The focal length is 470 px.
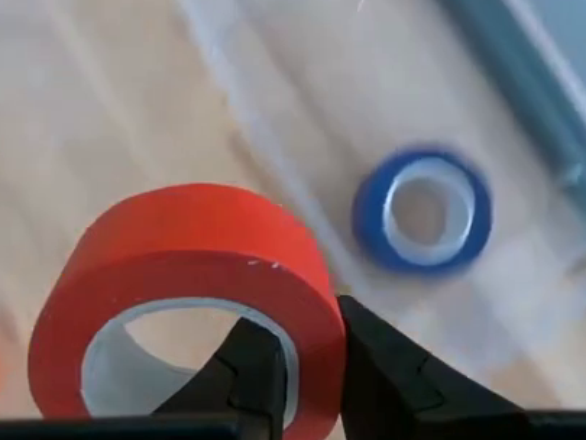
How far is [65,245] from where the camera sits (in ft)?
0.739

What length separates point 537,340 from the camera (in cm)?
24.8

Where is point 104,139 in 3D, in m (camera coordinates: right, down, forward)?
(-0.096, -0.041, 0.234)

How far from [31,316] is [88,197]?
0.212 feet

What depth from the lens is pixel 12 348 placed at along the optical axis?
0.709ft

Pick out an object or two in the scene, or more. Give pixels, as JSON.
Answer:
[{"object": "red tape roll", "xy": [188, 313]}]

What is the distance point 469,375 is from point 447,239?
0.075 m

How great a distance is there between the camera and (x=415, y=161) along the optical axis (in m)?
0.222

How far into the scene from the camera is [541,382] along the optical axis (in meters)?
0.246

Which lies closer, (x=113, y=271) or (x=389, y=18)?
(x=113, y=271)

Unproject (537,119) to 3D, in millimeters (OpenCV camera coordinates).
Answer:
(124, -51, 247)

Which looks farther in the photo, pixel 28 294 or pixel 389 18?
pixel 389 18

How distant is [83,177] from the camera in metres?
0.230

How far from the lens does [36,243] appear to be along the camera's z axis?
22.4 cm

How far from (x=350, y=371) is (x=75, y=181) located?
0.194 metres

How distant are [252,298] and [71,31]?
22.0 cm

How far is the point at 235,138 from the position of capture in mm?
242

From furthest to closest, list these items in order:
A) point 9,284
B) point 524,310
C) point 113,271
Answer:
1. point 524,310
2. point 9,284
3. point 113,271
